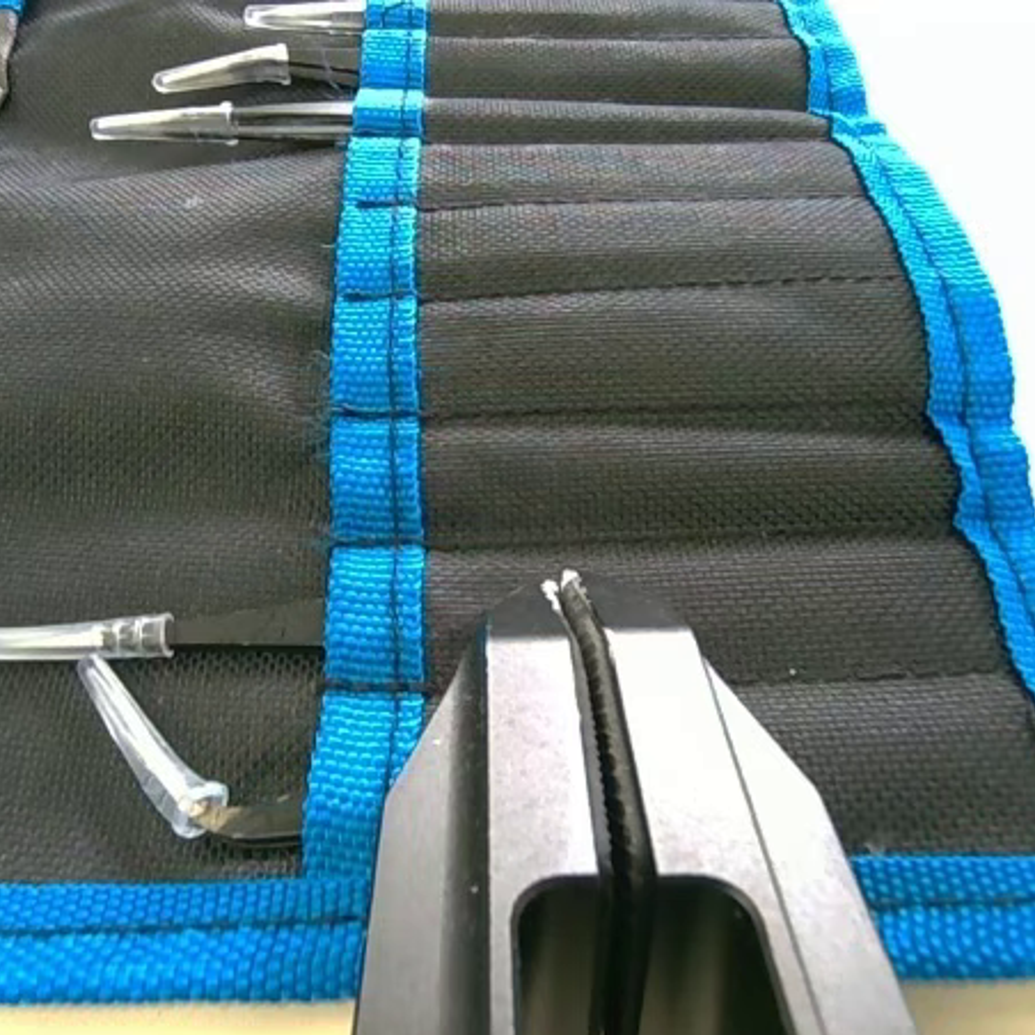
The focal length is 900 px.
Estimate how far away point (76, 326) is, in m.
0.135
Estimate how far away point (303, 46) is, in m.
0.162
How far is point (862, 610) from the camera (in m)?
0.109
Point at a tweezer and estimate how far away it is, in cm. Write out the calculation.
Position in the image: (280, 62)
Opposite edges: (158, 71), (357, 63)
Apparent size = √((357 − 158)² + (71 − 63)²) = 199 px
Real size ≈ 3.6 cm
Distance from the camera = focal length × real size ÷ apparent size = 900 × 3.6 ÷ 199 = 16.3 cm
